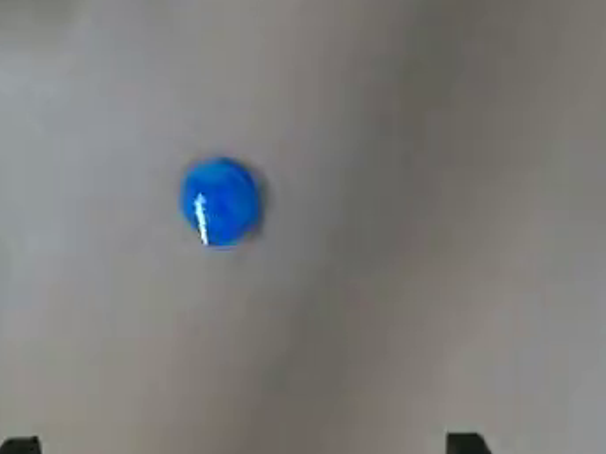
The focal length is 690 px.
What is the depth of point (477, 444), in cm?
13.2
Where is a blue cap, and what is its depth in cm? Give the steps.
Position in the image: (221, 200)
Opposite edges: (196, 164), (245, 233)
Apparent size = √((245 - 196)² + (233 - 164)²) = 85 px
Actual size ≈ 6.8 cm
Distance = focal length × actual size / apparent size = 690 × 6.8 / 85 = 55.2 cm
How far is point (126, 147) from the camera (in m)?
0.569
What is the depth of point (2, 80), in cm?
60.2
